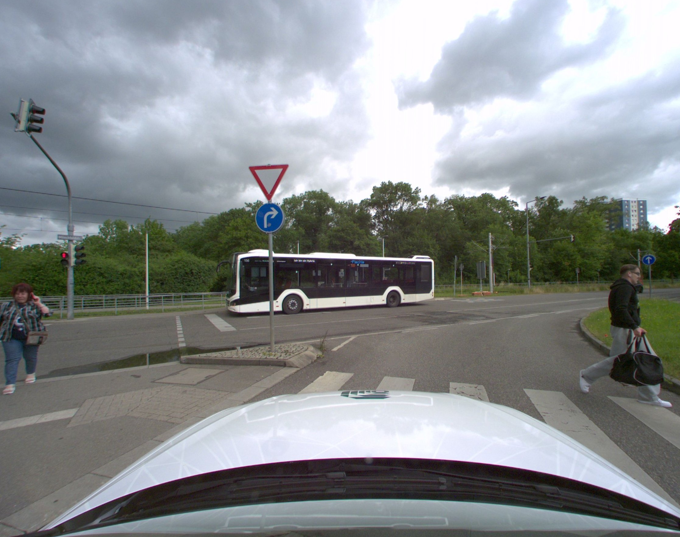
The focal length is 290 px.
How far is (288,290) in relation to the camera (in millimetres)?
14186

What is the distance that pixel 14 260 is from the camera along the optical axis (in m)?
29.4

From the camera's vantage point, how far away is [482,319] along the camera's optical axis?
1078 cm

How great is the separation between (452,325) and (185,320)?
10767mm

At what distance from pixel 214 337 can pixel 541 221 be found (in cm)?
9031

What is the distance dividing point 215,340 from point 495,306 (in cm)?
1482

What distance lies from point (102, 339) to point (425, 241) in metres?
49.1

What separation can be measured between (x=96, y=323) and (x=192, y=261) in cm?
2380

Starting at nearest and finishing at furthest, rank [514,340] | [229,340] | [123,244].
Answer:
[514,340] < [229,340] < [123,244]

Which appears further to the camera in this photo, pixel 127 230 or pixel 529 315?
pixel 127 230

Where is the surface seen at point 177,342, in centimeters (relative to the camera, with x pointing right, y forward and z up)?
(-419, 798, -191)

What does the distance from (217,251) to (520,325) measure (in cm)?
5741

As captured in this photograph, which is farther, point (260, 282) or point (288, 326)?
point (260, 282)

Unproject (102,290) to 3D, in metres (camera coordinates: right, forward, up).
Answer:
(-20.61, 27.43, -1.94)

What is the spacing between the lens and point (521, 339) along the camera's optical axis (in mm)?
7153

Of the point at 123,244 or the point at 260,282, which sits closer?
the point at 260,282

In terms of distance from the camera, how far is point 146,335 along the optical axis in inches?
358

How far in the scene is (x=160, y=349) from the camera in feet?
23.7

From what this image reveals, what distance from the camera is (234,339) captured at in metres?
8.18

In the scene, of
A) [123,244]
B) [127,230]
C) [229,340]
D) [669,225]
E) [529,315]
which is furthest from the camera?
[127,230]

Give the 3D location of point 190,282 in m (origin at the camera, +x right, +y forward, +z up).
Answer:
(-16.46, 34.29, -1.62)

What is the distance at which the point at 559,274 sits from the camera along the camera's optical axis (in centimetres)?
6626

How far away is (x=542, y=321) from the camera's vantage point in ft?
33.0
